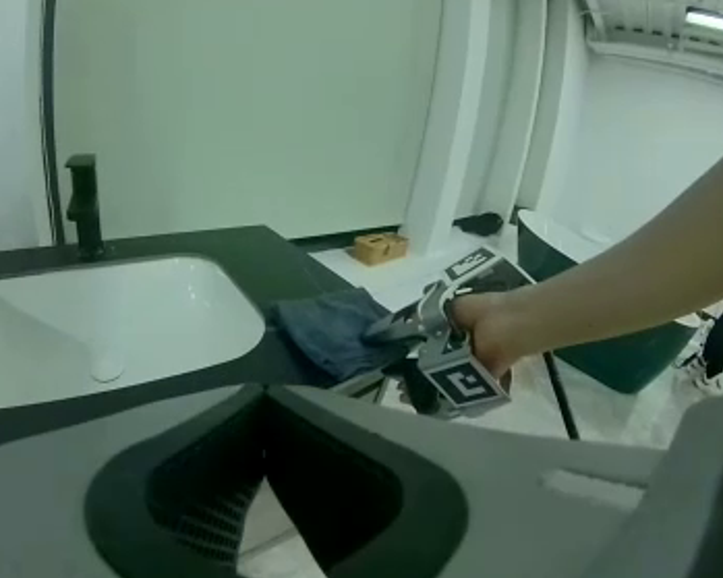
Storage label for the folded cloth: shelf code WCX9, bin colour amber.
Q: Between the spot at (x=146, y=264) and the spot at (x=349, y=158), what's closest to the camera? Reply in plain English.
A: I'd say the spot at (x=146, y=264).
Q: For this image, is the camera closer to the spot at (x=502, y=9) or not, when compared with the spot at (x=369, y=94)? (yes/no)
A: No
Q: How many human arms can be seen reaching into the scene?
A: One arm is visible.
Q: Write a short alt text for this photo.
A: A person uses a hand-held gripper on a piece of fabric at the edge of a bathroom-style counter.
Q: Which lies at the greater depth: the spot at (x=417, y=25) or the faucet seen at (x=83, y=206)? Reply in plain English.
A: The spot at (x=417, y=25) is farther.
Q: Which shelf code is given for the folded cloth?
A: WCX9
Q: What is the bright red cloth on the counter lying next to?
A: The cloth is dark blue, not red; it's beside the sink.
